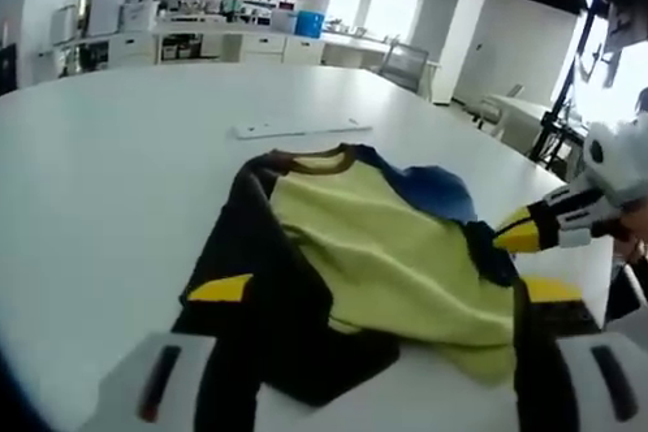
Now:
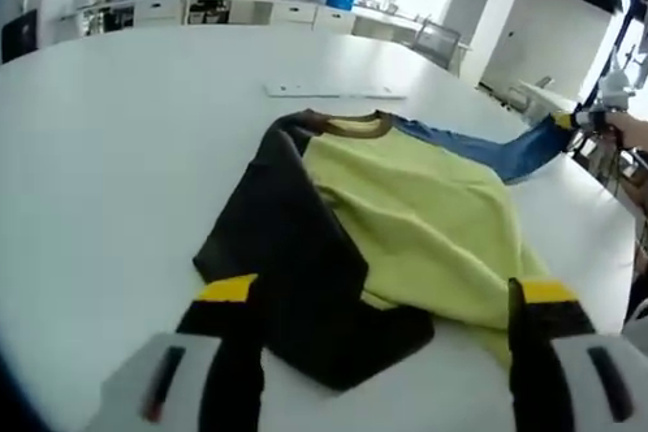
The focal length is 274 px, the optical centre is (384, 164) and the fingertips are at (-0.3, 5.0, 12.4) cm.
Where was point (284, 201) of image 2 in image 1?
[254, 240]
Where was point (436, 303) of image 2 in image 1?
[400, 327]
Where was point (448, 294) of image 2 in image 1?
[411, 318]
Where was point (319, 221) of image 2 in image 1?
[286, 257]
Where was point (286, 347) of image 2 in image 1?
[264, 368]
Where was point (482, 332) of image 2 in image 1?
[450, 350]
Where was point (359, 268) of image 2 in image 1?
[325, 297]
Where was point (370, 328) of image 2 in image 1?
[338, 350]
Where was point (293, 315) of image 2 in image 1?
[269, 341]
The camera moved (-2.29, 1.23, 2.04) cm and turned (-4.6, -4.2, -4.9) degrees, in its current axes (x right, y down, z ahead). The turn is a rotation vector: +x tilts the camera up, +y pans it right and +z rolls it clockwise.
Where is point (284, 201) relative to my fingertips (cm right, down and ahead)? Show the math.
Match in image 1: (254, 240)
Lens distortion: too large to triangulate
Estimated depth ≈ 22.3 cm
Right of the camera ≈ -8.6 cm
Down from the camera ≈ 3.1 cm
Offset = (right, down, depth) − fingertips = (-8.6, 3.1, 22.3) − (-0.3, 5.0, 12.4) = (-8.3, -1.9, 9.9) cm
Between the fingers? no
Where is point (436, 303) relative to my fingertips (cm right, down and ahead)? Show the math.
Match in image 1: (400, 327)
Lens distortion: too large to triangulate
Estimated depth ≈ 17.4 cm
Right of the camera ≈ 3.7 cm
Down from the camera ≈ 9.9 cm
Offset = (right, down, depth) − fingertips = (3.7, 9.9, 17.4) − (-0.3, 5.0, 12.4) = (4.0, 4.9, 5.0) cm
Between the fingers? no
